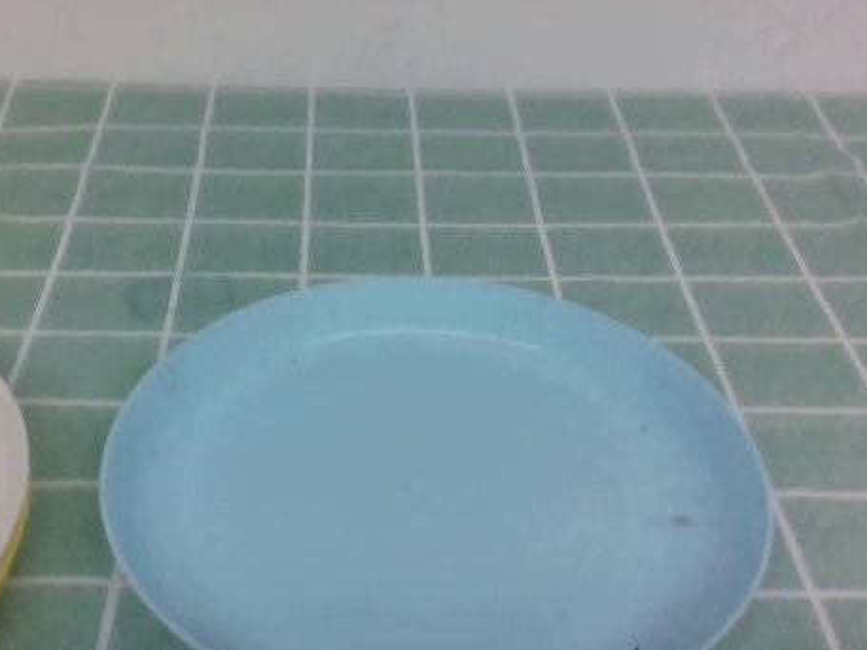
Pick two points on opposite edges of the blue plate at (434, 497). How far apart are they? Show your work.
Physical size ≈ 18.7 cm
Opposite edges: (100, 468), (770, 540)
Apparent size = √((770 − 100)² + (540 − 468)²) = 674 px
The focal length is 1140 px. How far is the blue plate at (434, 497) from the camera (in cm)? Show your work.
Depth = focal length × physical size / apparent size = 1140 × 18.7 / 674 = 31.6 cm
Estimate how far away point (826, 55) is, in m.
0.523
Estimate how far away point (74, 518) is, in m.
0.337
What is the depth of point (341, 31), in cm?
51.8
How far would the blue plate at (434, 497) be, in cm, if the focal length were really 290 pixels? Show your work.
Depth = focal length × physical size / apparent size = 290 × 18.7 / 674 = 8.0 cm
